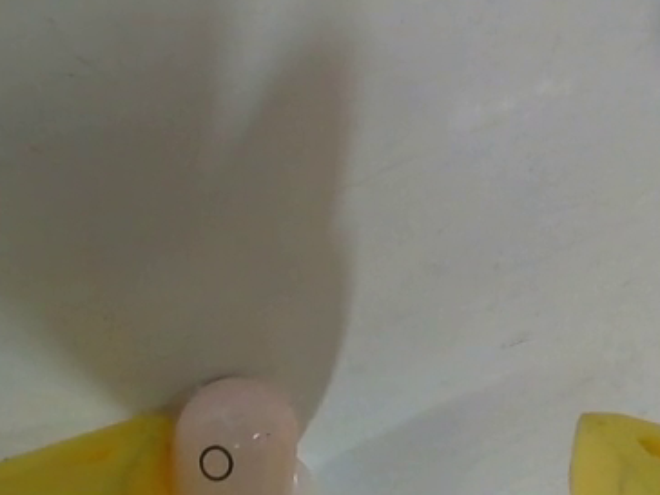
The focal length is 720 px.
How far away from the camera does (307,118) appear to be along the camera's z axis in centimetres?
8.0

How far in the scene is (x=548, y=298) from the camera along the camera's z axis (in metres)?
0.107

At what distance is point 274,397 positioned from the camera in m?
0.094

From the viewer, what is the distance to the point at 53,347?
85mm

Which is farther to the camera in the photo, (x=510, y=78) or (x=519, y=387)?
(x=519, y=387)

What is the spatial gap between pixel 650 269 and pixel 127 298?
0.260 feet

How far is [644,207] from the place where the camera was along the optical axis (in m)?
0.104

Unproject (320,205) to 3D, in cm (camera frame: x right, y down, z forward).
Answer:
(-0.1, -0.5, 8.7)

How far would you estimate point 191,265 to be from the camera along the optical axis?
8.5 cm

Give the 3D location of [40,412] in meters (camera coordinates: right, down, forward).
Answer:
(-0.035, 0.020, 0.089)

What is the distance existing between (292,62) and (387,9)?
12 millimetres

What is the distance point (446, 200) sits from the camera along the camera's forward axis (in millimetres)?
92

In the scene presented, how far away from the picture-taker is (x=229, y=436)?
0.088 m

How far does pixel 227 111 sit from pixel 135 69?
0.011 metres

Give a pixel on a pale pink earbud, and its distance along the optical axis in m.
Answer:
[234,468], 0.087 m

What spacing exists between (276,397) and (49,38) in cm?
5.1

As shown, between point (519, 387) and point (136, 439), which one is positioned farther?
point (519, 387)
